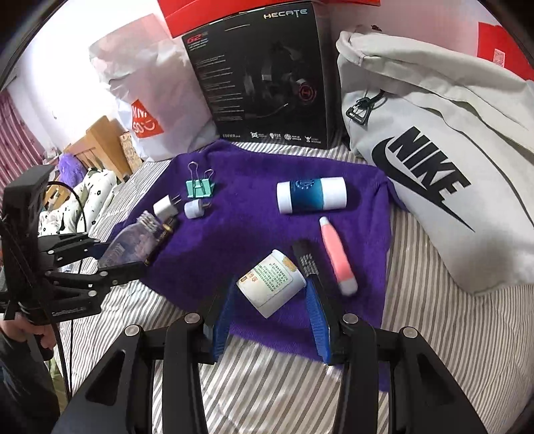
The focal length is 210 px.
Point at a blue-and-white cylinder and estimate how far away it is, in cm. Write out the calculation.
Location: (310, 198)
Opposite edges: (276, 199), (347, 192)
Size in pixels = √((347 − 276)² + (199 − 192)²) = 71 px
Real size ≈ 7.6 cm
Depth = focal length × real size / size in pixels = 210 × 7.6 / 71 = 22.5 cm
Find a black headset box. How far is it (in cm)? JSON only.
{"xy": [263, 80], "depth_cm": 23.7}
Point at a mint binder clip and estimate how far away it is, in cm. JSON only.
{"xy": [199, 188], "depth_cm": 28.4}
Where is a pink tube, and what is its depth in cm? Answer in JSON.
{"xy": [337, 257], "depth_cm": 18.7}
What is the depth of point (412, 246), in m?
0.190
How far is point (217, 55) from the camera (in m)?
0.217
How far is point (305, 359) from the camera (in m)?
0.154
